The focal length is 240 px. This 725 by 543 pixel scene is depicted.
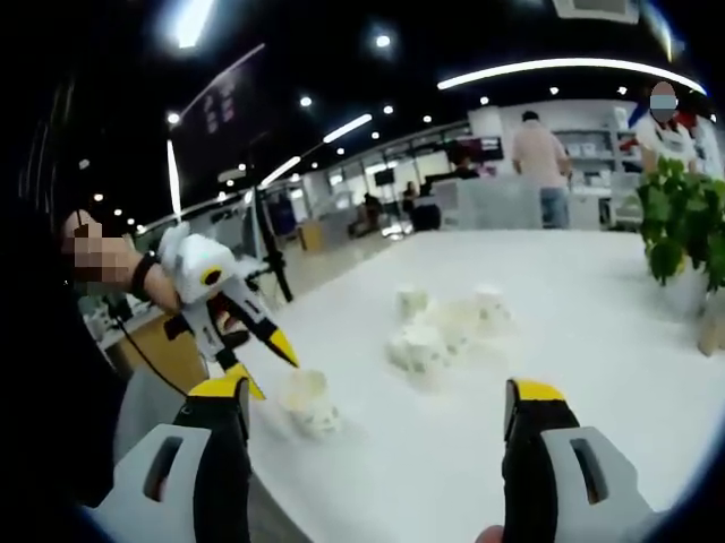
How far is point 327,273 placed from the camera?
3.829 metres

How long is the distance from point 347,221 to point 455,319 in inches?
207.16

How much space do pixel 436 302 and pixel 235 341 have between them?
52.0cm

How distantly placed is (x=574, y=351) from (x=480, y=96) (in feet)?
17.438

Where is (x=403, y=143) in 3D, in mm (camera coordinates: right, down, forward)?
(694, -3178, 5108)

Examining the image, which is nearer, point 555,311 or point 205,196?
point 555,311

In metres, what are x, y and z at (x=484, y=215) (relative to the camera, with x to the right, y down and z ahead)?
(0.548, -0.302, 1.092)

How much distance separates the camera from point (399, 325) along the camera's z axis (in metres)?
0.497

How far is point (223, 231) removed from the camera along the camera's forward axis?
5.071 m

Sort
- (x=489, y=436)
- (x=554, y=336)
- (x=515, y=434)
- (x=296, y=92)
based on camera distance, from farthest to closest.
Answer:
(x=296, y=92)
(x=554, y=336)
(x=489, y=436)
(x=515, y=434)

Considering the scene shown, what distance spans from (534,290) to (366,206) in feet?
17.259

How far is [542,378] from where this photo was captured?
25.6 centimetres

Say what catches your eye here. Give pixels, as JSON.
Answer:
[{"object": "plant", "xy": [685, 227]}]

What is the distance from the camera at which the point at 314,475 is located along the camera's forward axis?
20.6 centimetres

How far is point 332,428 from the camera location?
0.264 meters

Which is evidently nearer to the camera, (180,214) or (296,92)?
(296,92)

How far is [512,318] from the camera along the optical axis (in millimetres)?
406

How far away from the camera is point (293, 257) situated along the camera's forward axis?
5593mm
